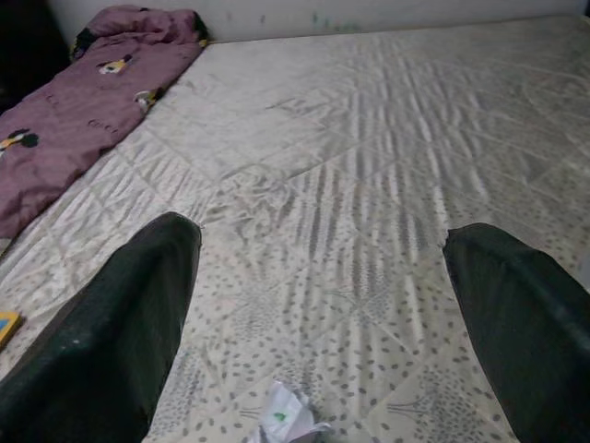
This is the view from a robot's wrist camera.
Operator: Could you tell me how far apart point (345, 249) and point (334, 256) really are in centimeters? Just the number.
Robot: 2.1
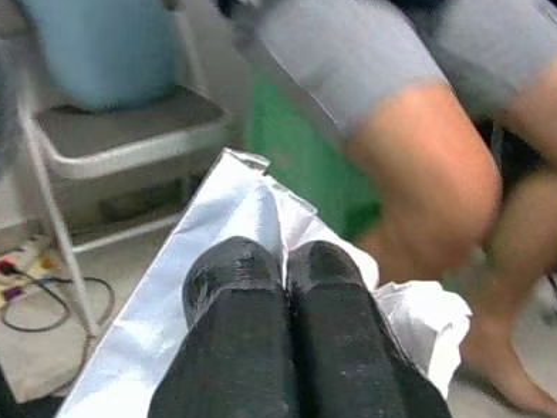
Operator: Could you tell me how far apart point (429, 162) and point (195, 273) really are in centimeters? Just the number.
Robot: 57.8
